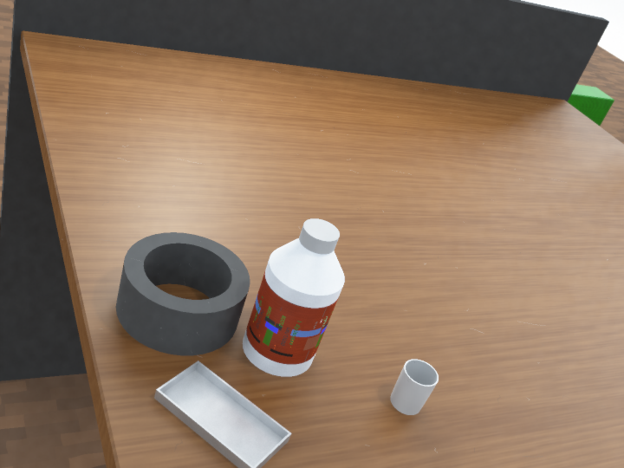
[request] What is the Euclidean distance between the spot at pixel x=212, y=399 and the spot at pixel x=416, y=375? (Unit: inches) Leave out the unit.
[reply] 7
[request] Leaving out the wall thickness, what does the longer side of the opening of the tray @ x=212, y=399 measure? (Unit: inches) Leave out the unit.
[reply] 4
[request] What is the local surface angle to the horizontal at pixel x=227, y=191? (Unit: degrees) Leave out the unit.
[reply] 0
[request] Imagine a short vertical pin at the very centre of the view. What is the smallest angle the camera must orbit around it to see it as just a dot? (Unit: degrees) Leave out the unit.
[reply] 58
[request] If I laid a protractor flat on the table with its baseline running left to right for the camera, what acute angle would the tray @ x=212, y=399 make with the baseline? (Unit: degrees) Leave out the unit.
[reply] 35
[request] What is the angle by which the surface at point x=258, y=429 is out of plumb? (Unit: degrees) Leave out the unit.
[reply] 90
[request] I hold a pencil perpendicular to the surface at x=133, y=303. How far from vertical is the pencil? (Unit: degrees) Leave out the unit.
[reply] 90
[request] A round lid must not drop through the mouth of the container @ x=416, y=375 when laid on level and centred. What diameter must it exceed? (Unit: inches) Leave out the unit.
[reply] 1
